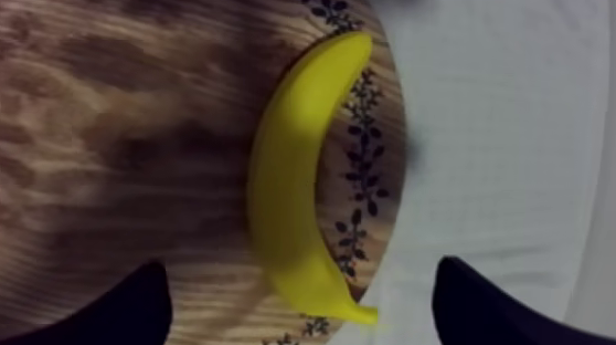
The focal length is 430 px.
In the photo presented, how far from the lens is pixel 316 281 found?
199mm

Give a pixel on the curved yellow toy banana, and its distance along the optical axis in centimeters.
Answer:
(289,191), 18.8 centimeters

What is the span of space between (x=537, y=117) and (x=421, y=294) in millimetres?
142

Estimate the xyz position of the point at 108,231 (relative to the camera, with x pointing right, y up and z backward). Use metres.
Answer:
(-0.101, -0.029, -0.199)

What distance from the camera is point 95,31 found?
7.03 inches

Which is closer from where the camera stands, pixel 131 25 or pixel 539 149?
pixel 131 25

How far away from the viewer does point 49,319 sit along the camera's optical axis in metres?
0.196

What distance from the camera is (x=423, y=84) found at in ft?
0.761

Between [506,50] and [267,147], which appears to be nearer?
[267,147]

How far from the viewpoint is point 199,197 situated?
0.209 meters

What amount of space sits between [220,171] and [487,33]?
17.7 centimetres

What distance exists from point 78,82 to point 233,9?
8.2cm

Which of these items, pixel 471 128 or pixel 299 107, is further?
pixel 471 128

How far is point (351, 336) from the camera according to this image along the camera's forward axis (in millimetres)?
254

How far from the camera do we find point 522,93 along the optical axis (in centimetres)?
25.3

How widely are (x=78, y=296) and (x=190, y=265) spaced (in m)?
0.066

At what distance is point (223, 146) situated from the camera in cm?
20.8

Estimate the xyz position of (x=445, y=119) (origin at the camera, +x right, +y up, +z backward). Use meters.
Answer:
(0.080, 0.031, -0.240)
